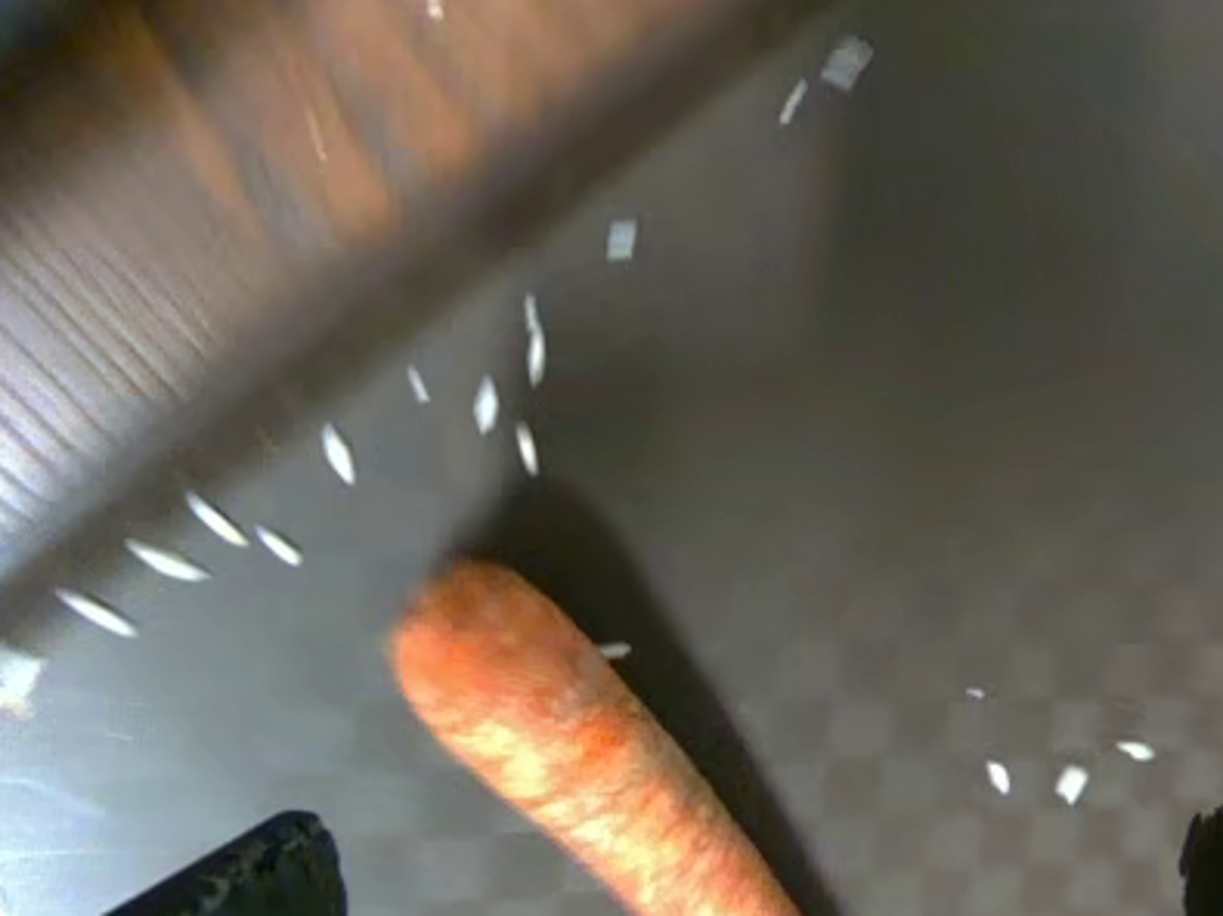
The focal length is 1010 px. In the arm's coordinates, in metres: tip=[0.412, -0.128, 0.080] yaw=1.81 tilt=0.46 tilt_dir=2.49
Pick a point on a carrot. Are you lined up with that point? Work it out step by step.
Carrot: at (524, 707)
Spot straight below the gripper: (595, 651)
Offset right in the image ≈ -0.012 m
Offset up in the image ≈ -0.006 m
Image right, in the arm's axes = (cos(yaw), sin(yaw)) = (cos(1.81), sin(1.81)) = (-0.237, 0.972)
Image up, in the arm's axes = (-sin(yaw), cos(yaw)) = (-0.972, -0.237)
Move = offset right · image right + offset up · image up = -0.012 · (-0.237, 0.972) + (-0.006) · (-0.972, -0.237) = (0.009, -0.010) m
Goal = tip + move = (0.412, -0.128) + (0.009, -0.010) = (0.421, -0.138) m
Length of the move = √(0.009² + (-0.010)²) = 0.013 m
Lined up (within 0.02 m)? 0.013 < 0.02, so yes
